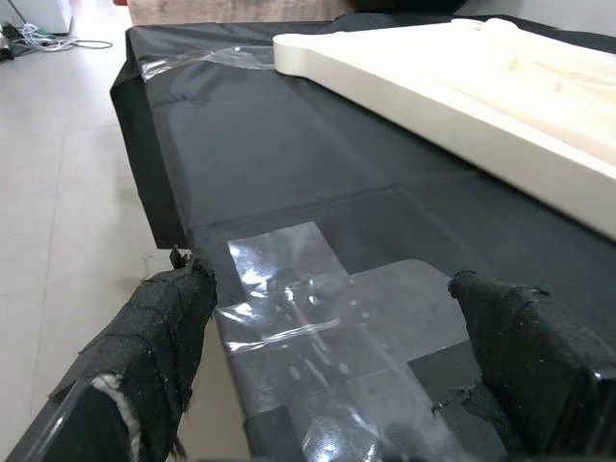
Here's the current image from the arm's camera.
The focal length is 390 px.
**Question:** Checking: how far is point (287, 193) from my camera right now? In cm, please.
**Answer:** 24.9 centimetres

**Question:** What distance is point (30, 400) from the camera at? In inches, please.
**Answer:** 29.6 inches

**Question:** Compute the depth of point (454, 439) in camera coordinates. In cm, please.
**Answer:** 13.3 centimetres

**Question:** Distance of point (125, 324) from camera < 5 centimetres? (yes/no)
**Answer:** no

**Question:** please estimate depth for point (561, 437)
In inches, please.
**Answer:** 2.6 inches

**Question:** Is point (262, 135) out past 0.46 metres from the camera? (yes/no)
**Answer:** no

